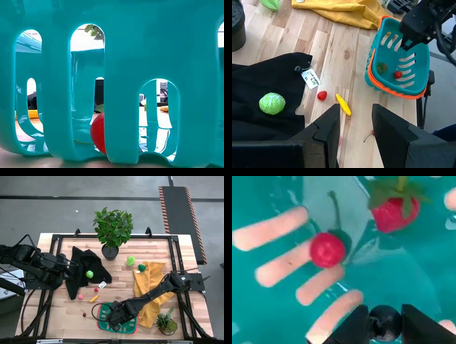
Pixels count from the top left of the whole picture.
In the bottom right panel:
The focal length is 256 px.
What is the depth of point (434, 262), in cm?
19.2
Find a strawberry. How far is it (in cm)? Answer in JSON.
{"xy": [395, 211], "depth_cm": 15.6}
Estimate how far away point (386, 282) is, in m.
0.204
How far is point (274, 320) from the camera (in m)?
0.153
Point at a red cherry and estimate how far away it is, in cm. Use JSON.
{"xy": [328, 248], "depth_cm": 18.2}
